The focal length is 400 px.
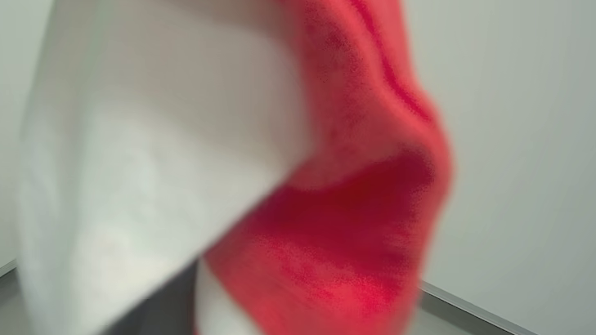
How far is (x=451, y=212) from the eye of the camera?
2.137ft

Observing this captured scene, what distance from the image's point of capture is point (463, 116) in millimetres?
588

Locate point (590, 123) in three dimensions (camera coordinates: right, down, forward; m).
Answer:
(0.334, -0.053, 0.533)

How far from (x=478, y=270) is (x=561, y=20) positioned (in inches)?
14.43

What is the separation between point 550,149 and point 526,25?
6.20 inches

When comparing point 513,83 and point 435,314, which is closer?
point 513,83

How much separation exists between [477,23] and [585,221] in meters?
0.28

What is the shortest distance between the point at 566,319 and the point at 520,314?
0.180ft

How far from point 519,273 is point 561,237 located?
80mm

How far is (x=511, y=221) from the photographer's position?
625mm

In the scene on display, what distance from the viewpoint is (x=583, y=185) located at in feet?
1.86

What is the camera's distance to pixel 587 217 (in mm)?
583

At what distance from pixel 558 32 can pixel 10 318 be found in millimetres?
870

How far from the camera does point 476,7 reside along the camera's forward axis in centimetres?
52.3

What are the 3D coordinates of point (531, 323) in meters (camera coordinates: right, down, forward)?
(0.329, 0.222, 0.679)

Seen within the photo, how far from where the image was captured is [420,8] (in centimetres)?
54.6

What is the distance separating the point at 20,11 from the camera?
461 mm

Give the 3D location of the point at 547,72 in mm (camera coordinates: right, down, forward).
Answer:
(289, -114, 526)

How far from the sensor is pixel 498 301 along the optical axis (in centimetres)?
68.6
